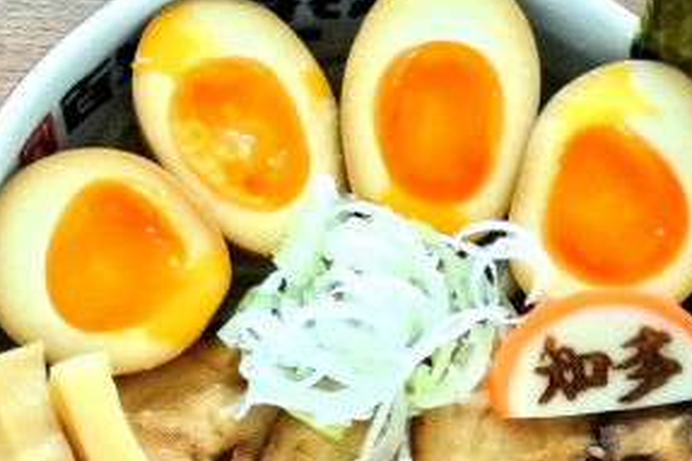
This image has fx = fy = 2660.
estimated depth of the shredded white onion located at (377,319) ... 57.7 centimeters.
